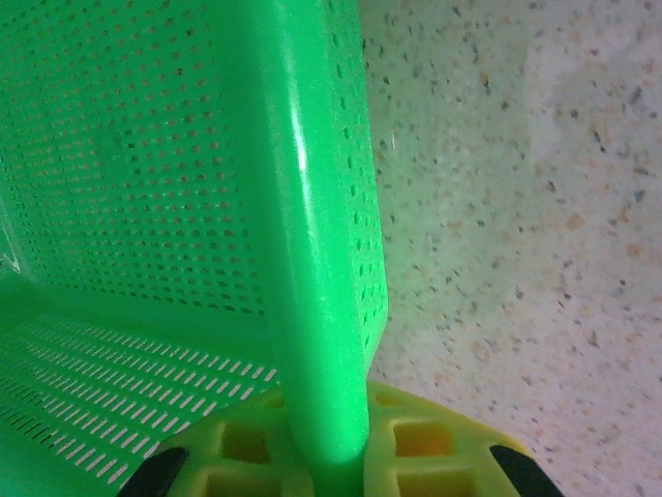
Depth difference? the point at (42, 136) vs. the point at (90, 408). Give it in centimeters. About 7.7 cm
Which is closer to where the photo was taken from, the point at (440, 331) or the point at (624, 246)? The point at (624, 246)
How far does the camera sit from the point at (642, 355)? Give it in centimeters. About 12.1 cm
distance camera the point at (345, 359)
Give it in centimeters. About 6.3 cm
Say the depth of the point at (638, 180). Give it in centimeters. About 10.9 cm
